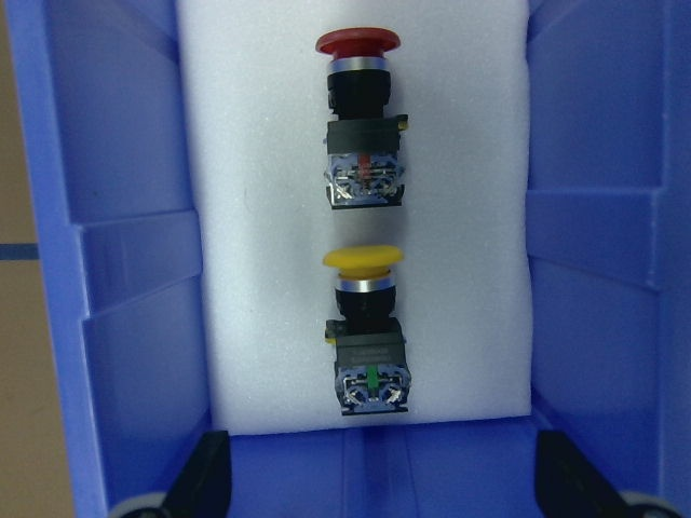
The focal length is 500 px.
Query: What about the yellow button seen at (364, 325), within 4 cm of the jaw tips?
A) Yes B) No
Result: B
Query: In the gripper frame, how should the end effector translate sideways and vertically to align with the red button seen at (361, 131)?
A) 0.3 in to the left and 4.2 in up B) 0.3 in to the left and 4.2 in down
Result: A
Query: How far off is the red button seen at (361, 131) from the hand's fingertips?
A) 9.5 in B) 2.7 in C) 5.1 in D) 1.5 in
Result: C
